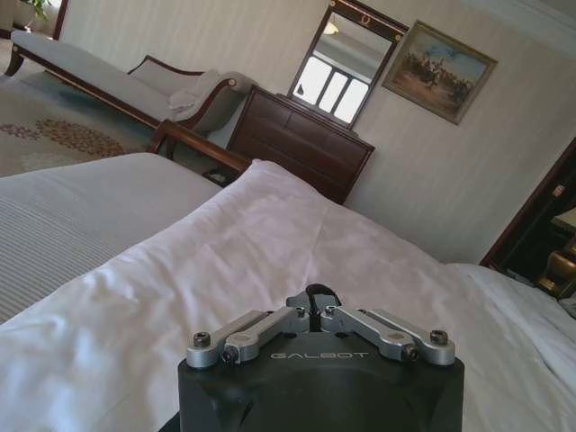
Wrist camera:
distance from camera to the spot at pixel (159, 386)? I'd say 1.2 feet.
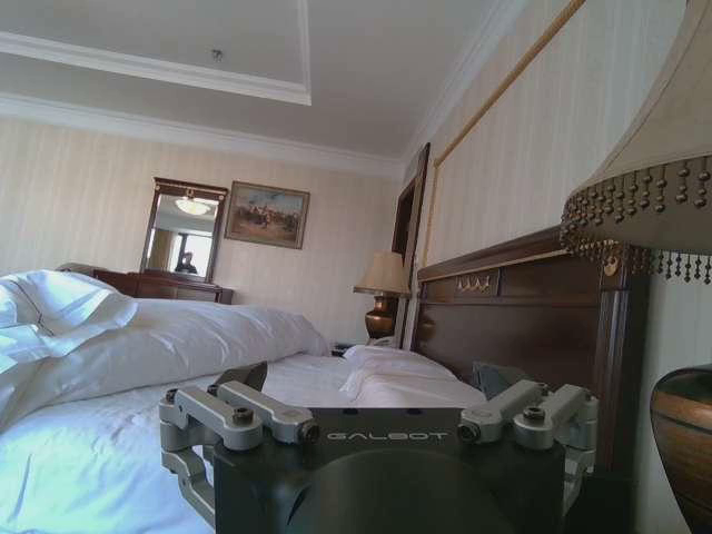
distance from camera to the spot at pixel (638, 488)? I'd say 2.7 feet.
